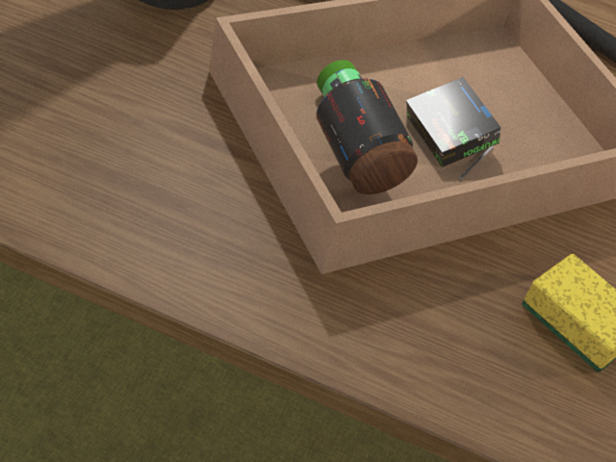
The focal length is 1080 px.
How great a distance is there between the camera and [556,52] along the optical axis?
126.2 centimetres

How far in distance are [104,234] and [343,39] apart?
0.388 meters

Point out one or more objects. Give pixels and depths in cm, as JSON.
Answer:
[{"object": "box", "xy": [452, 121], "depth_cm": 116.0}, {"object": "sponge", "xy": [577, 310], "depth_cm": 101.3}, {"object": "jar", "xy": [367, 136], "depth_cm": 103.3}]

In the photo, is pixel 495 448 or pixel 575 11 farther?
pixel 575 11

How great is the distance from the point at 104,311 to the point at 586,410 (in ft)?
4.277

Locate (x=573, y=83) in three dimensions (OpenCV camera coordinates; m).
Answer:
(0.306, -0.171, 1.247)

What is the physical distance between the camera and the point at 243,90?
1121 millimetres

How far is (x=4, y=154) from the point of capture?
106.9 cm

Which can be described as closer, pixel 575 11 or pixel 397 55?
pixel 397 55

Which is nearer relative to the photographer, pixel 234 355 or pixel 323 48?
pixel 234 355

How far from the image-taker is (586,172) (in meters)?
1.108

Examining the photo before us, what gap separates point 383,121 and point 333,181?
0.343ft

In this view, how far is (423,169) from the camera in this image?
115.2cm

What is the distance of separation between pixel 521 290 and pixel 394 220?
15.4cm

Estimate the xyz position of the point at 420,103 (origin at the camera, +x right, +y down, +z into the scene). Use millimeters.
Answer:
(122, -139, 1178)

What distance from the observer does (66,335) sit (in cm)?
206.3

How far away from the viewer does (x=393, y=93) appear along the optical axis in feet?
4.018

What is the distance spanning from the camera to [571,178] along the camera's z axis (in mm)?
1103
